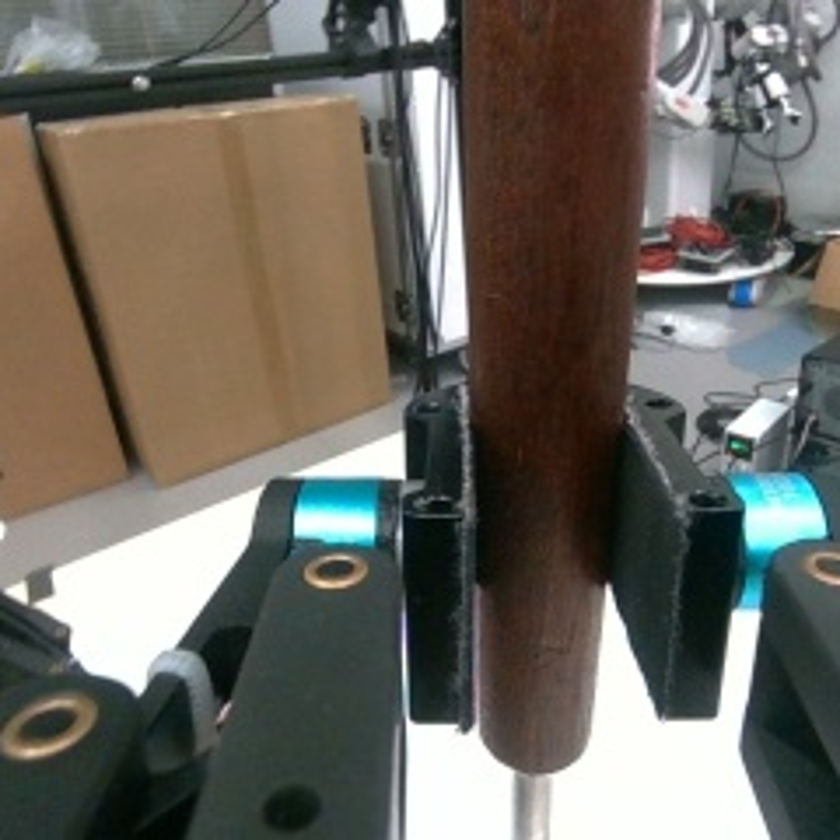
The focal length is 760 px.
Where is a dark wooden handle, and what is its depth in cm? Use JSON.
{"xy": [547, 551], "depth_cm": 9.9}
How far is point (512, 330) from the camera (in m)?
0.09
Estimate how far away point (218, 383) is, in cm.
208.2
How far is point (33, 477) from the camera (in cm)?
197.5
